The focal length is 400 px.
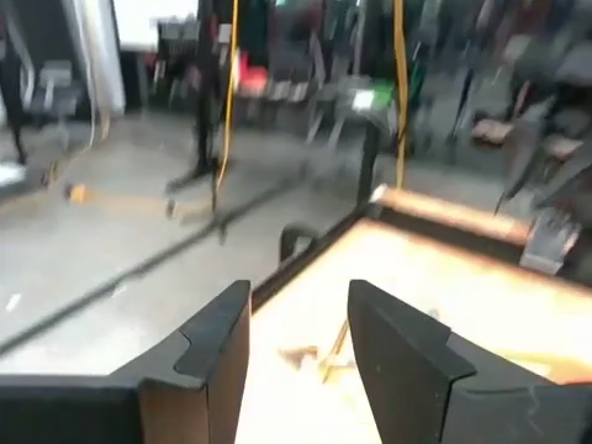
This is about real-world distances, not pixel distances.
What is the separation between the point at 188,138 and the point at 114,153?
0.800 meters

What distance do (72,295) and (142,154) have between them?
2245 millimetres

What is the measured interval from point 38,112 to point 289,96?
2.726m

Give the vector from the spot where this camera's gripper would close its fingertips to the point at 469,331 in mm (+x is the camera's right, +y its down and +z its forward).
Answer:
(222, 121, 423)

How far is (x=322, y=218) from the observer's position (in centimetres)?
273.5

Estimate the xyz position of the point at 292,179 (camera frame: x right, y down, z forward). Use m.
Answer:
(-0.034, -0.351, 3.317)

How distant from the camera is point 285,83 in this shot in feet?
8.351

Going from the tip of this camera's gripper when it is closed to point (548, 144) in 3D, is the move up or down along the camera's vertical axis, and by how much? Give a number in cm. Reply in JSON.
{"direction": "up", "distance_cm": 9.5}

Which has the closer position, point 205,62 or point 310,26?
point 205,62

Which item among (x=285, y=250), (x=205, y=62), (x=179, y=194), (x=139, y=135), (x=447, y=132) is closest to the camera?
(x=285, y=250)

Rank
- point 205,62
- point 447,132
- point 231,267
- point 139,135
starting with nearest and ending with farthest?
point 231,267
point 205,62
point 447,132
point 139,135

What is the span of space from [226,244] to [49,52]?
284.3 centimetres

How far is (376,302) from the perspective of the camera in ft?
0.296

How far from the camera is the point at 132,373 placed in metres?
0.056

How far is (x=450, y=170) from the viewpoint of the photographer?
3.507 metres

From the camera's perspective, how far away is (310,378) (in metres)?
0.448

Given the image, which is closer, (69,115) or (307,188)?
(307,188)

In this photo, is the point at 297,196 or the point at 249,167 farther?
the point at 249,167

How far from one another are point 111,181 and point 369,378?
3.493 meters

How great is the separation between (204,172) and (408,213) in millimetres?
2645

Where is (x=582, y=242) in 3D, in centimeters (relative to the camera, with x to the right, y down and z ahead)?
(43.3, 3.1, 64.0)

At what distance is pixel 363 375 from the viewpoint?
0.094 meters

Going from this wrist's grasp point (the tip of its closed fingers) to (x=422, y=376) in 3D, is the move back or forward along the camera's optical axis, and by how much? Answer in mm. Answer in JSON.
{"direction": "back", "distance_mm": 42}

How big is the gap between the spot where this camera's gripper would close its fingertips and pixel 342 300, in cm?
47.8

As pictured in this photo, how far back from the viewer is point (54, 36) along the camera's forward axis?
358.3cm

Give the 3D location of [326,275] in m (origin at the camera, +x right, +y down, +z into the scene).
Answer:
(0.045, 0.083, 0.626)

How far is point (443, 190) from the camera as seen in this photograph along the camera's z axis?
3.186 meters
